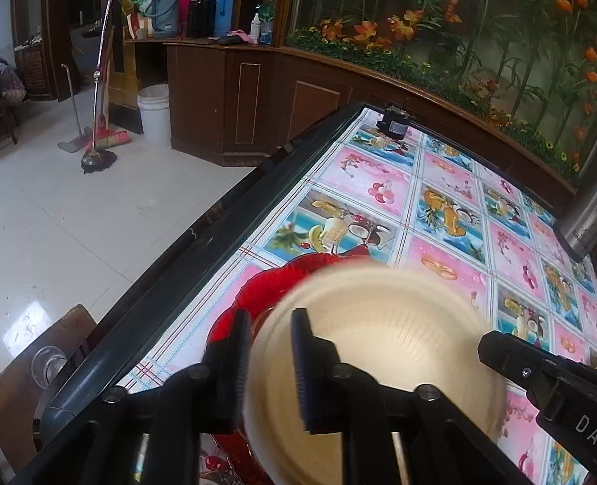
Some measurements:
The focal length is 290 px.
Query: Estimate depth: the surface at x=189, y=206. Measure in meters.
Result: 1.36
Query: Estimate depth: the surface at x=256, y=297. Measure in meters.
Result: 0.19
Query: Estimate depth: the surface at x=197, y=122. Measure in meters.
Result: 1.47
